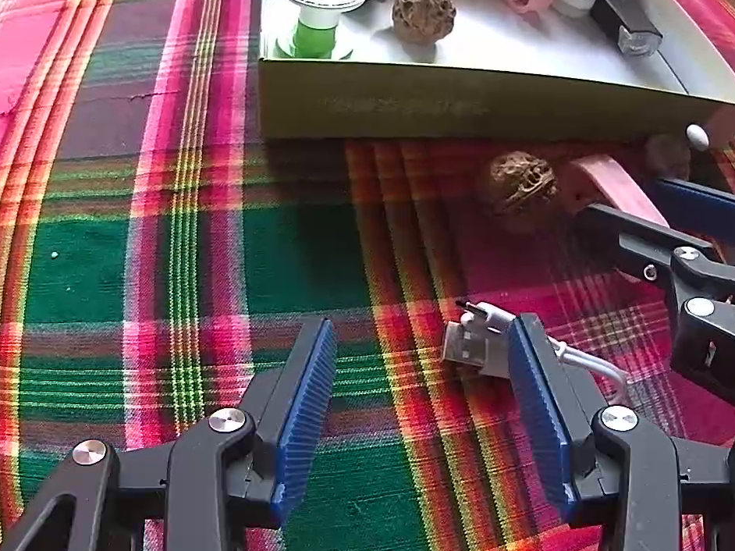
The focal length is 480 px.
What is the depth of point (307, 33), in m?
0.180
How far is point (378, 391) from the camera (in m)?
0.127
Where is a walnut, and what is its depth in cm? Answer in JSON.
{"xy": [421, 6], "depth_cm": 19.5}
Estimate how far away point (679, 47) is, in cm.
25.7
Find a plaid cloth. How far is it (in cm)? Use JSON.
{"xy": [66, 239], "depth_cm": 12.6}
